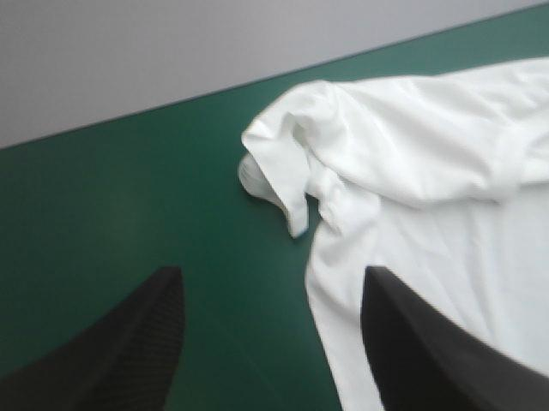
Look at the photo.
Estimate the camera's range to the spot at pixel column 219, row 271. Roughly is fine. 37 centimetres.
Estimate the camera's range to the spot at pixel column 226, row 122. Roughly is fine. 43 centimetres.
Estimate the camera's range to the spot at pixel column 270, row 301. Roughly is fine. 35 centimetres.
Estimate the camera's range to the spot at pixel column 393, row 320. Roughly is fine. 9 centimetres.
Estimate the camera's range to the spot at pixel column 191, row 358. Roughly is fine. 35 centimetres.
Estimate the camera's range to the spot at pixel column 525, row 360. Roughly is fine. 31 centimetres.
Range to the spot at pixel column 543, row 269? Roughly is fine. 33 centimetres.
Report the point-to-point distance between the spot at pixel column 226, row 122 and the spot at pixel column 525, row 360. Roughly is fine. 32 centimetres.
